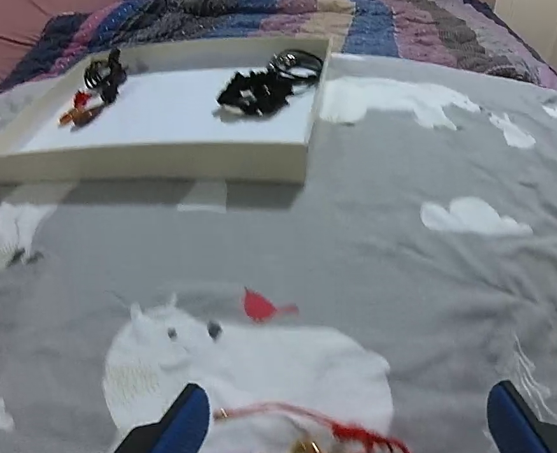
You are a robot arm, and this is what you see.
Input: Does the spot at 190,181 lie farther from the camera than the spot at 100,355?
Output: yes
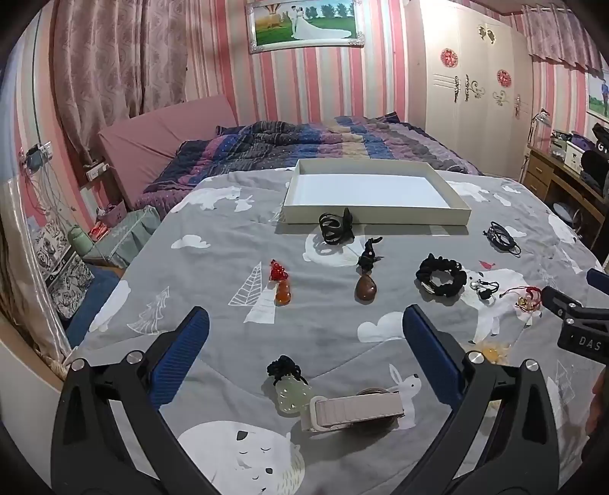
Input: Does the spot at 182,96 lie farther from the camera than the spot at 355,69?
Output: no
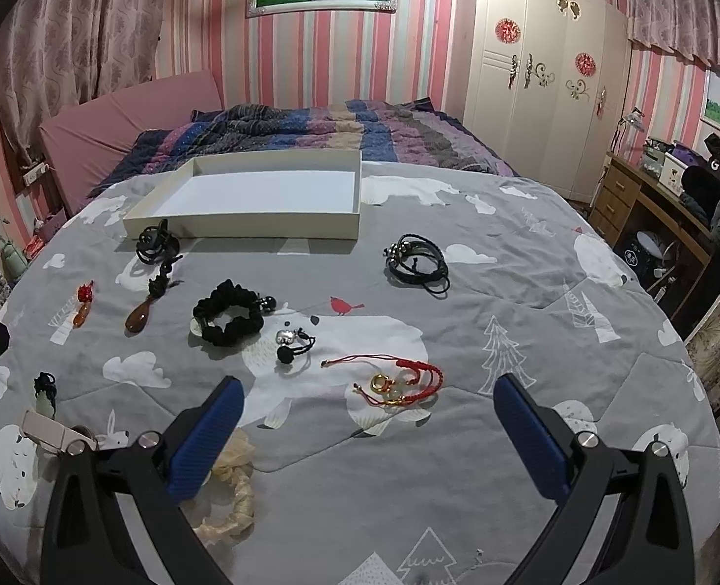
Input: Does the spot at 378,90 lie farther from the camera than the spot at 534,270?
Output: yes
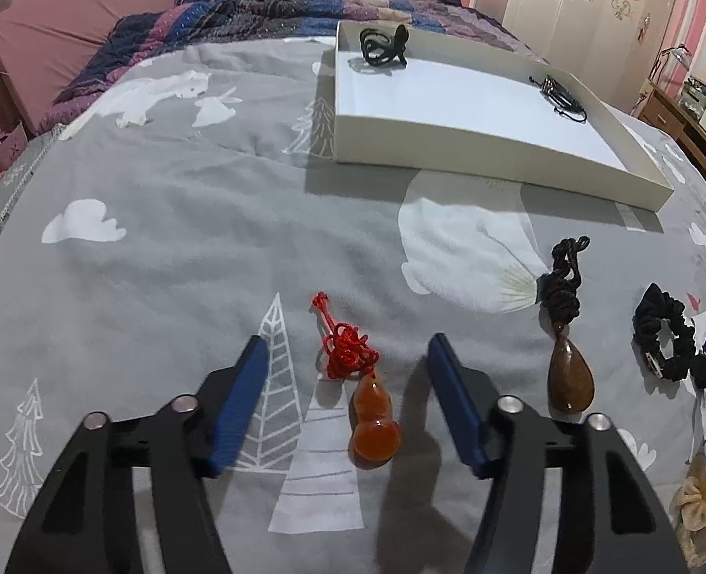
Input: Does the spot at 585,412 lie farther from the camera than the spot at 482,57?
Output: no
